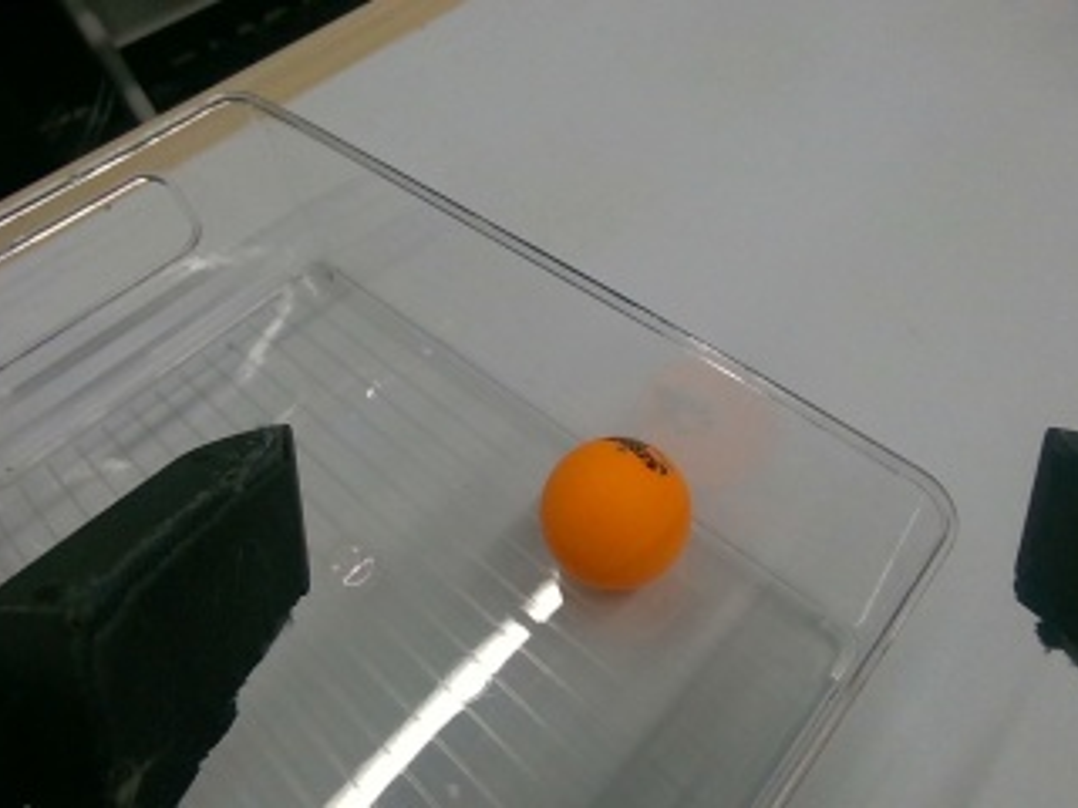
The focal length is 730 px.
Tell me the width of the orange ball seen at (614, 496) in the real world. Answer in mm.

38 millimeters

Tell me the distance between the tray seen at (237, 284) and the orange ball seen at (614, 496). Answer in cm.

21 centimeters

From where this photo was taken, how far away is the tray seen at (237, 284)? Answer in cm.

31 centimeters

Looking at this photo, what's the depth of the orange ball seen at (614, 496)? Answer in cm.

18 centimeters

